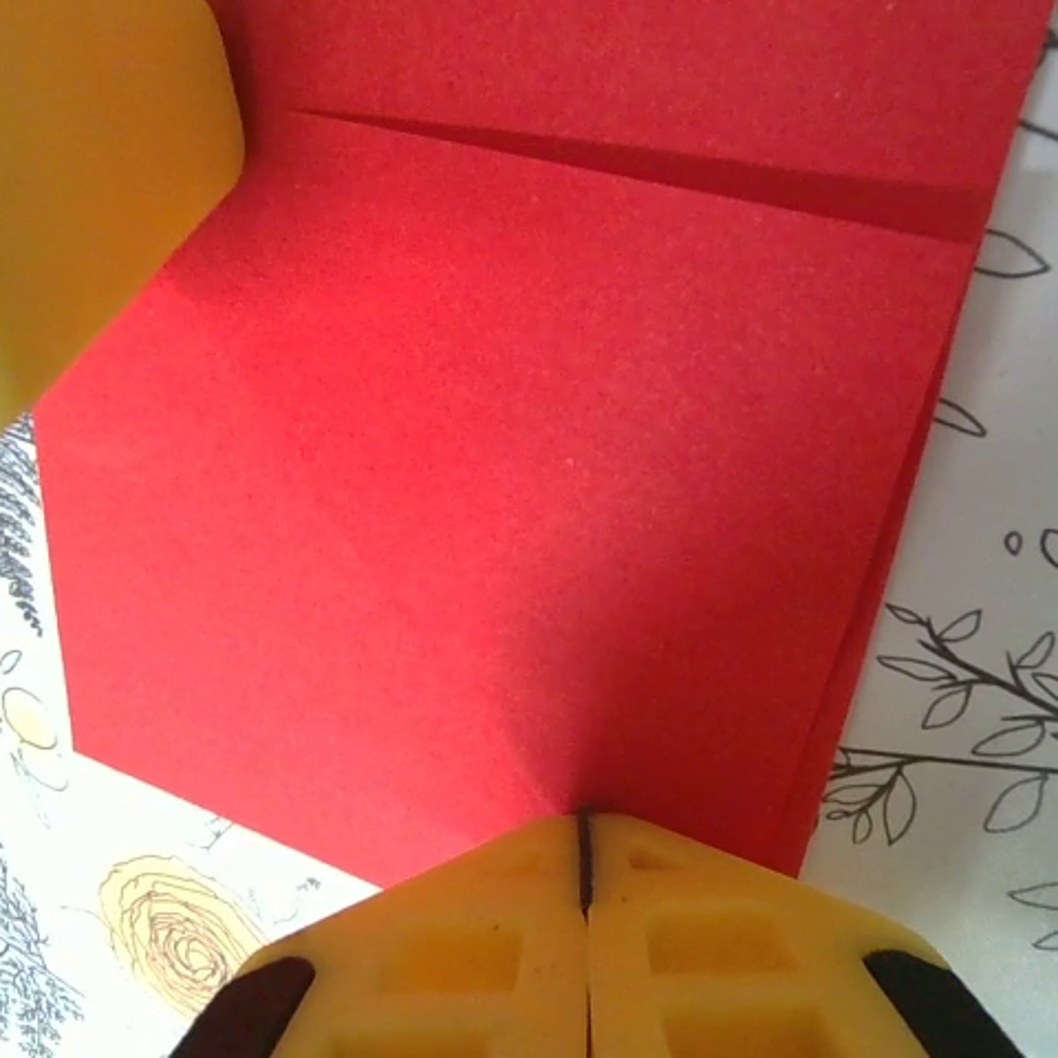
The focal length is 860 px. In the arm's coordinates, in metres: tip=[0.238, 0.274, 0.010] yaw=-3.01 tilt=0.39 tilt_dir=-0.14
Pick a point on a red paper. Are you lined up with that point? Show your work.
Red paper: at (477, 483)
Where the gripper would land: (589, 850)
Error right in the picture ~ -0.010 m
Error up in the picture ~ 0.041 m
Picture right, in the arm's axes = (cos(yaw), sin(yaw)) = (cos(-3.01), sin(-3.01)) = (-0.991, -0.131)
Picture up, in the arm's axes = (-sin(yaw), cos(yaw)) = (0.131, -0.991)
Move = error right * picture right + error up * picture up = -0.010 * (-0.991, -0.131) + 0.041 * (0.131, -0.991) = (0.015, -0.039) m
Target = tip + move = (0.238, 0.274) + (0.015, -0.039) = (0.253, 0.235) m
Length of the move = sqrt(0.015**2 + (-0.039)**2) = 0.042 m
Lined up (within 0.02 m)? 0.042 >= 0.02, so no
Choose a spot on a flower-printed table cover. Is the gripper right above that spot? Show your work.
Flower-printed table cover: at (1050, 792)
Where the gripper would land: (589, 850)
Error right in the picture ~ 0.043 m
Error up in the picture ~ 0.018 m
Picture right, in the arm's axes = (cos(yaw), sin(yaw)) = (cos(-3.01), sin(-3.01)) = (-0.991, -0.131)
Picture up, in the arm's axes = (-sin(yaw), cos(yaw)) = (0.131, -0.991)
Move = error right * picture right + error up * picture up = 0.043 * (-0.991, -0.131) + 0.018 * (0.131, -0.991) = (-0.040, -0.023) m
Target = tip + move = (0.238, 0.274) + (-0.040, -0.023) = (0.198, 0.251) m
Length of the move = sqrt((-0.040)**2 + (-0.023)**2) = 0.046 m
Lined up (within 0.02 m)? 0.046 >= 0.02, so no
